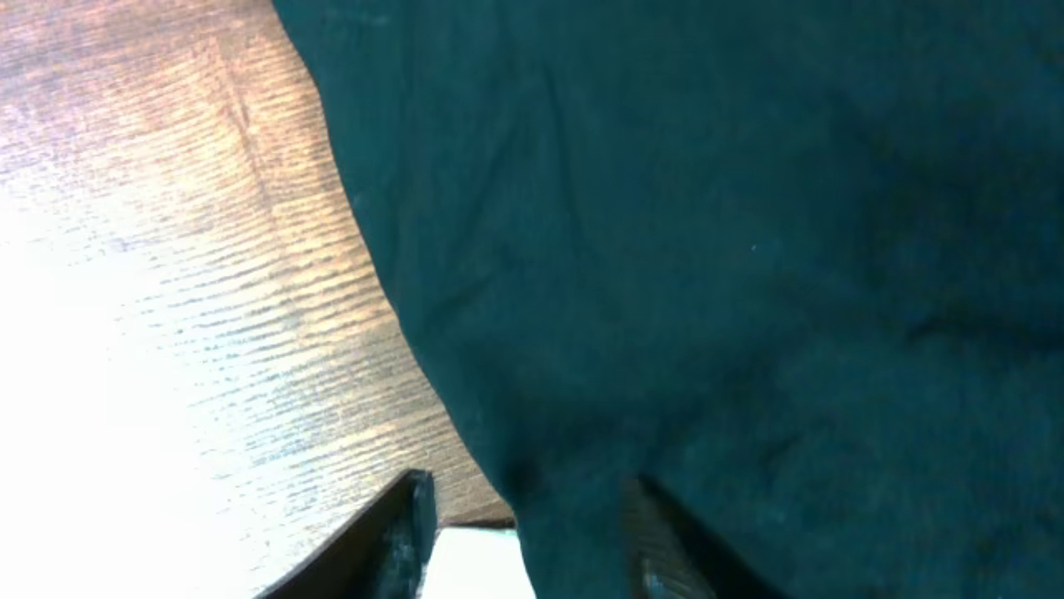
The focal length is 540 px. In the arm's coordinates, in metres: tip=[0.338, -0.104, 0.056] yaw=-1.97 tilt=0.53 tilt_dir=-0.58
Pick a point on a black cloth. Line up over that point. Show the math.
Black cloth: at (707, 200)
Where the gripper would land: (505, 441)
Gap right in the picture ≈ 0.057 m
Gap up in the picture ≈ 0.068 m
Picture right, in the arm's axes = (cos(yaw), sin(yaw)) = (cos(-1.97), sin(-1.97)) = (-0.389, -0.921)
Picture up, in the arm's axes = (-sin(yaw), cos(yaw)) = (0.921, -0.389)
Move = gap right × picture right + gap up × picture up = 0.057 × (-0.389, -0.921) + 0.068 × (0.921, -0.389) = (0.040, -0.079) m
New position = tip + move = (0.338, -0.104) + (0.040, -0.079) = (0.378, -0.183) m
Distance to move = √(0.040² + (-0.079)²) = 0.089 m
Already lined up (within 0.02 m)? 0.089 ≥ 0.02, so no
